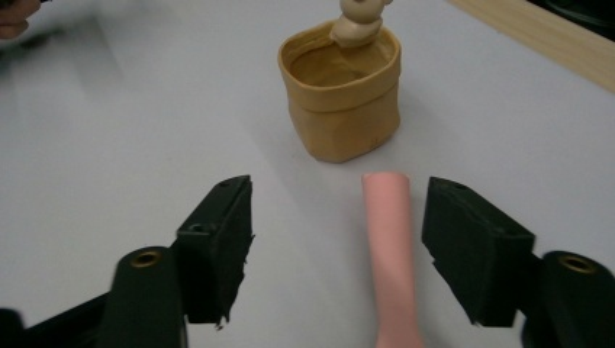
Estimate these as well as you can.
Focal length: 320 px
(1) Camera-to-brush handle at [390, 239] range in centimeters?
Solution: 17.8 cm
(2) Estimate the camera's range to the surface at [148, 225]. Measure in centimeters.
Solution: 23.3 cm
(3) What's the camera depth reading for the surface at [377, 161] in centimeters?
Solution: 24.2 cm
